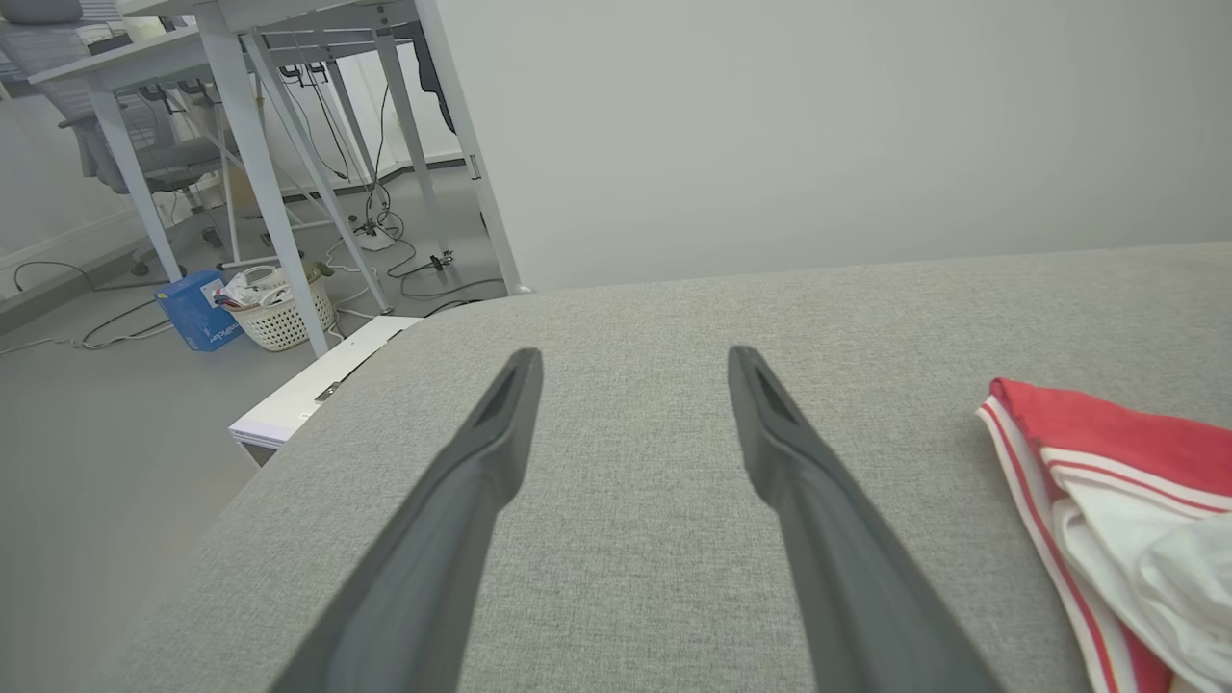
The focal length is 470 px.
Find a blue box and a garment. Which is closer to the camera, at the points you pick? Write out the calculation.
Blue box: at (207, 325), depth ≈ 138.8 cm
Garment: at (1118, 473), depth ≈ 17.4 cm
Compare the depths: 17.4 < 138.8
Answer: garment
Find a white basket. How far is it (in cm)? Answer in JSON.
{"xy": [271, 323], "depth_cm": 127.8}
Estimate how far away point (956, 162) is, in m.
0.54
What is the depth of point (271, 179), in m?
0.92
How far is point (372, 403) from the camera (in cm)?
37.6
